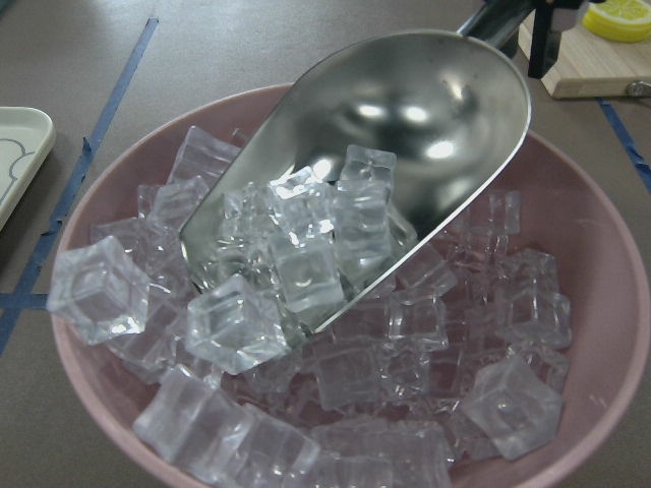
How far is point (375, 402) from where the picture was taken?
19.7 cm

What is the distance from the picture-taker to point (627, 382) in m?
0.150

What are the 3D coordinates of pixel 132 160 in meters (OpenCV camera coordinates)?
(-0.081, -0.036, 0.198)

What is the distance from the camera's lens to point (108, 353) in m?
0.165

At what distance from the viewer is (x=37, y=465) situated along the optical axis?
210 millimetres

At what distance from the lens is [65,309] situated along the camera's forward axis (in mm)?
155

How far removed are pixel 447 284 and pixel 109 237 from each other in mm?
139

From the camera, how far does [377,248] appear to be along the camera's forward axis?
0.179 meters

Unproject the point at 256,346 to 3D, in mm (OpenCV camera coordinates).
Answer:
(-24, 35, 166)

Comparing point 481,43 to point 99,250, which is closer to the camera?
point 99,250

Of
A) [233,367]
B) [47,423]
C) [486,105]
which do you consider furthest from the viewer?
[47,423]

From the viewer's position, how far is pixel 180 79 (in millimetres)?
397

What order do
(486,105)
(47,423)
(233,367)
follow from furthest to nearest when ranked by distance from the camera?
1. (47,423)
2. (486,105)
3. (233,367)

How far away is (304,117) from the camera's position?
0.197 metres

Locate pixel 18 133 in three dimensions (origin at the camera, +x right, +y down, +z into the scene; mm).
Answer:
(-226, -83, 346)

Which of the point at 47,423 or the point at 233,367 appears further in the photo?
the point at 47,423

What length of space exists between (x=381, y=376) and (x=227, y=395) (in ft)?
0.221

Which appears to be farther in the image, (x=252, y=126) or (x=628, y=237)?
(x=252, y=126)

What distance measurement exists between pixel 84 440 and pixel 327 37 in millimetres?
382

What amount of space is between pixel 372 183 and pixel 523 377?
90mm

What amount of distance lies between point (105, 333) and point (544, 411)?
153mm

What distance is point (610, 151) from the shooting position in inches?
13.77

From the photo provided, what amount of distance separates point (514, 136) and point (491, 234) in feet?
0.198
